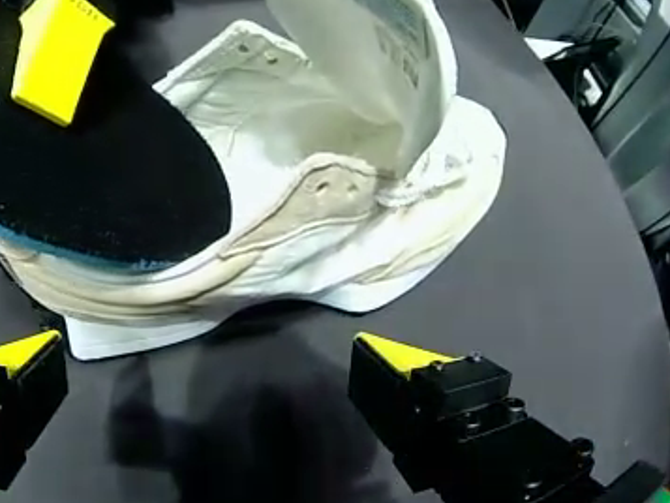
Operator: Could you estimate how far the point at (x=350, y=273) is from the camera?
A. 30.9 centimetres
B. 17.5 centimetres
Robot: B. 17.5 centimetres
Operator: Could you estimate how far the point at (x=81, y=276) is from the camera?
A. 23.5 centimetres
B. 10.9 centimetres
Robot: B. 10.9 centimetres
Operator: Could you estimate how far the point at (x=273, y=25) is from the camera?
A. 29.6 centimetres
B. 82.2 centimetres
C. 136.9 centimetres
D. 49.3 centimetres
Robot: A. 29.6 centimetres
Operator: Could you estimate how far the point at (x=524, y=171) is from the camera?
A. 30.5 centimetres
B. 48.3 centimetres
C. 19.3 centimetres
D. 12.2 centimetres
Robot: A. 30.5 centimetres
Operator: Could you estimate how far the point at (x=274, y=77) is from the camera?
A. 59.8 centimetres
B. 15.4 centimetres
C. 38.0 centimetres
D. 24.2 centimetres
Robot: B. 15.4 centimetres
Operator: Could you estimate how far the point at (x=85, y=201) is from the camera?
A. 17.9 centimetres
B. 8.7 centimetres
C. 36.8 centimetres
Robot: B. 8.7 centimetres
Operator: If I'm looking through this camera, how far away is the point at (x=535, y=228)?
A. 63.7 centimetres
B. 95.1 centimetres
C. 28.6 centimetres
D. 42.7 centimetres
Robot: C. 28.6 centimetres
